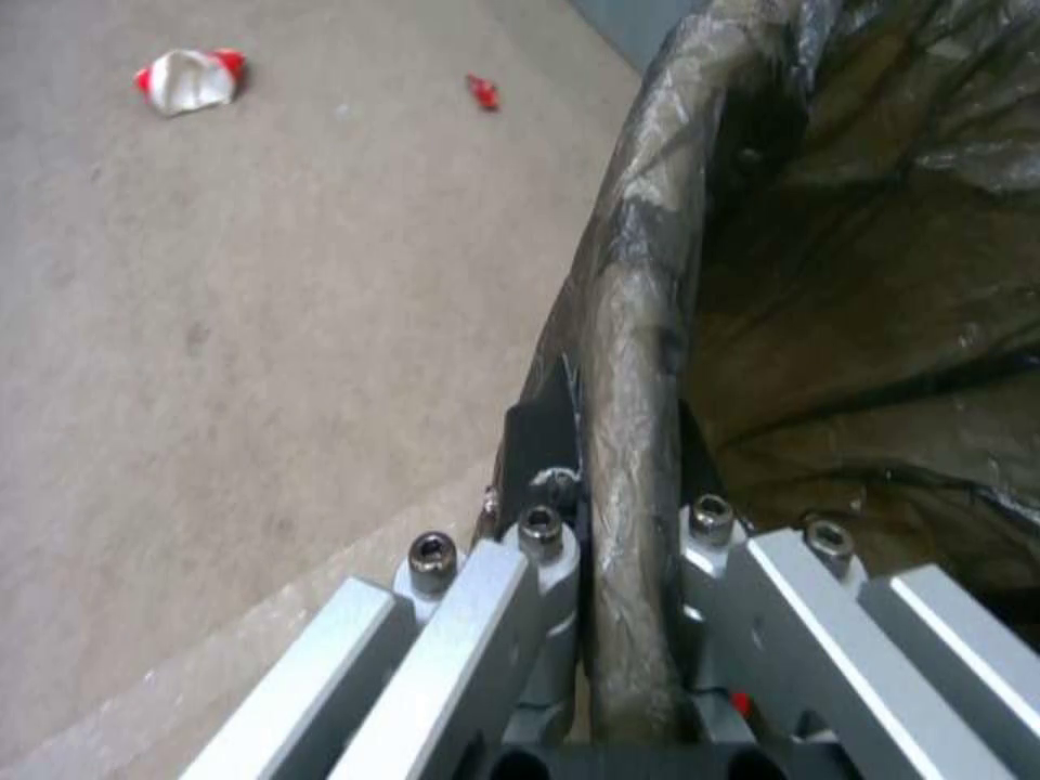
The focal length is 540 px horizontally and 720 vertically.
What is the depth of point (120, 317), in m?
0.624
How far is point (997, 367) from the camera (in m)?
0.200
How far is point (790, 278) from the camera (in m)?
0.203
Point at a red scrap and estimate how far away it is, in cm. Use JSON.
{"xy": [485, 93], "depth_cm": 80.9}
